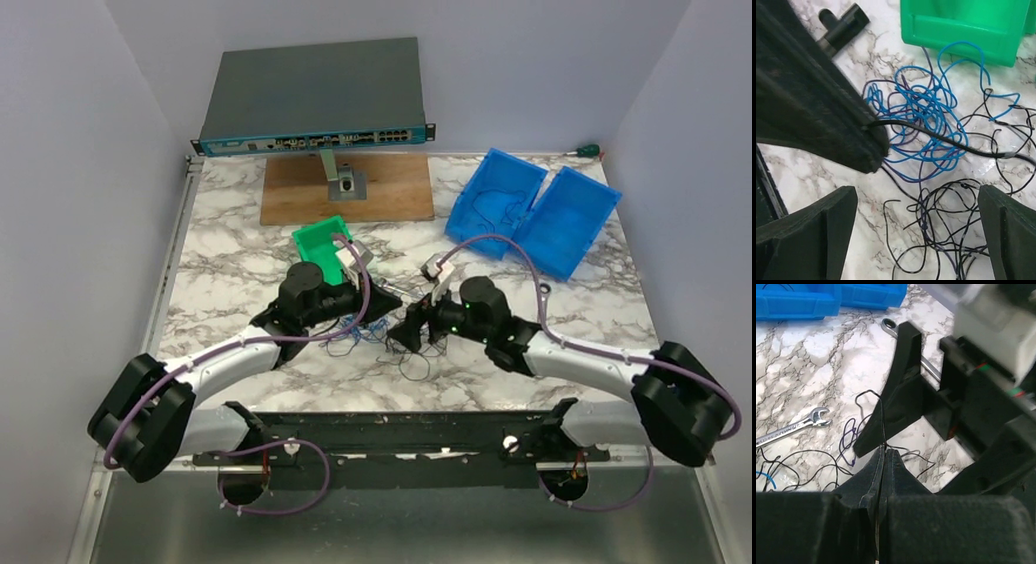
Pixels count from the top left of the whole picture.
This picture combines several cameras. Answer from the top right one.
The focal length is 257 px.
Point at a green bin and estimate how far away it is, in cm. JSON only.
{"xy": [971, 26], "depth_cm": 22.4}
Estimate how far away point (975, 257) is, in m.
0.22
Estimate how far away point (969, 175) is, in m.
0.24
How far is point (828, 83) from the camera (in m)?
0.07
